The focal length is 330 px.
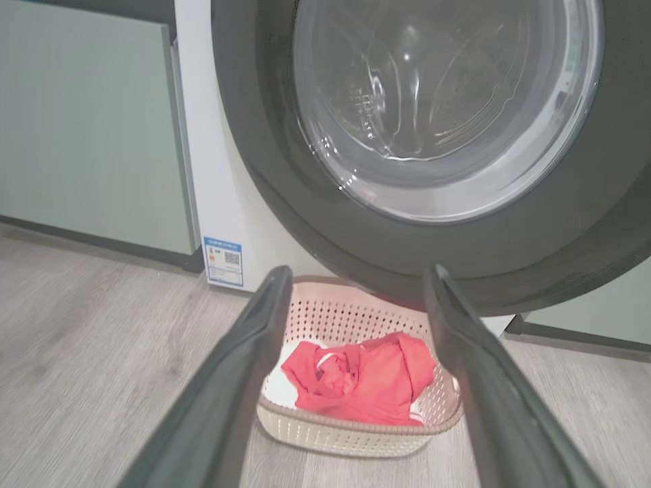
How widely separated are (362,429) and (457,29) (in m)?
0.49

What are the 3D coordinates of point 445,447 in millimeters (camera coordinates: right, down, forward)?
(196, 337, 510)

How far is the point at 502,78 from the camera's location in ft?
1.33

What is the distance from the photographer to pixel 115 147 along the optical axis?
0.56m

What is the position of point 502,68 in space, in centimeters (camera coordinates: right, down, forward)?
(22.2, -22.4, 40.0)

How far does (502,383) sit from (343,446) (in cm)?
46.3

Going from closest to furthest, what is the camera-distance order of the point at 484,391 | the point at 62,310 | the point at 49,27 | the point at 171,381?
the point at 484,391 < the point at 49,27 < the point at 171,381 < the point at 62,310

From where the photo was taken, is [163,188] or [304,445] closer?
[304,445]

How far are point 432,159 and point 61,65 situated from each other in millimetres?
542

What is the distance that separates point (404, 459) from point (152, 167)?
0.62 m

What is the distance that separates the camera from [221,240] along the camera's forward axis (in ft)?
2.06

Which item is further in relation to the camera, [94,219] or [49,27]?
[94,219]

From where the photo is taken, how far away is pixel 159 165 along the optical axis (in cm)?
56.9

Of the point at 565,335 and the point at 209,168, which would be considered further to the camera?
the point at 565,335

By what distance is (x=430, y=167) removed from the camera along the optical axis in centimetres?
49.1

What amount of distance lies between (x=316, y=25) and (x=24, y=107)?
1.556 ft

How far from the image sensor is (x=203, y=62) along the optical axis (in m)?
0.45

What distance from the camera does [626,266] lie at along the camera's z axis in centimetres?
24.2

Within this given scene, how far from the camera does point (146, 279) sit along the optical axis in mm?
752

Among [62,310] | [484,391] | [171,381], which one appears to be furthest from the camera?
[62,310]

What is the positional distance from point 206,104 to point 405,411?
485 millimetres

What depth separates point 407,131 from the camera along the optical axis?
481 millimetres

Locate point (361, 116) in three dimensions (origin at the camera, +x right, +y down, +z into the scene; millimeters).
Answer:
(53, -183, 483)
